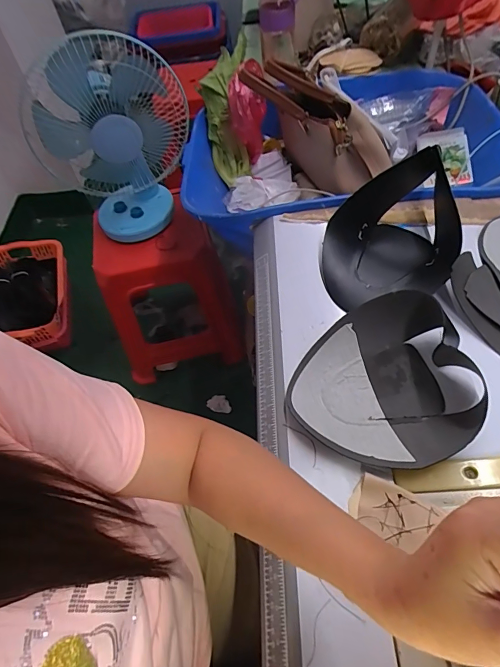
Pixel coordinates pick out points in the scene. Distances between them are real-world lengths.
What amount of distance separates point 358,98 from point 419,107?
5.38 inches

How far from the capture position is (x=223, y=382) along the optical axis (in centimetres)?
136.7

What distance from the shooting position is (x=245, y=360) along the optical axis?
52.85 inches

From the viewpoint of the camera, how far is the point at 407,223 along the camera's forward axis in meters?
0.621

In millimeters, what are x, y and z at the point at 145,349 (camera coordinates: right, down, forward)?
(-331, 50, 1263)

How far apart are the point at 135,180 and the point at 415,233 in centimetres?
66.9

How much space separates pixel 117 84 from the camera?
75.7cm

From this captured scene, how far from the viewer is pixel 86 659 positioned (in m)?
0.247

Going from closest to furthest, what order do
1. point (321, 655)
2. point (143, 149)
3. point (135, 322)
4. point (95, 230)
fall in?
point (321, 655), point (143, 149), point (95, 230), point (135, 322)

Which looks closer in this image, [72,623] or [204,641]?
[72,623]

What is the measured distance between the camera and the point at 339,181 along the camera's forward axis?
0.829 meters

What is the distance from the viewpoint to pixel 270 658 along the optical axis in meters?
0.360

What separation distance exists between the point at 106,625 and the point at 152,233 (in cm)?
94.8

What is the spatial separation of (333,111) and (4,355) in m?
0.701

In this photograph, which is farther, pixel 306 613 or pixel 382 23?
pixel 382 23

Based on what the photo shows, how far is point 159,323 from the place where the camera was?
4.896 feet

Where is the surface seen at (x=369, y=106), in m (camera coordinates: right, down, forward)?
(0.273, -0.515, 0.905)

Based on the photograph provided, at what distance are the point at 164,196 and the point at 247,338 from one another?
496mm

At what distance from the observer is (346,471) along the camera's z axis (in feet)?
1.385

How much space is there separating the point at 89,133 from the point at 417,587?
915 mm

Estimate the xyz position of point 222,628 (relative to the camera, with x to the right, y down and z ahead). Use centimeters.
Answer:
(-3.4, 37.3, 50.2)

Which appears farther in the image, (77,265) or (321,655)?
(77,265)

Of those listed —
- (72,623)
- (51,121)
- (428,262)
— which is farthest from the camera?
(51,121)
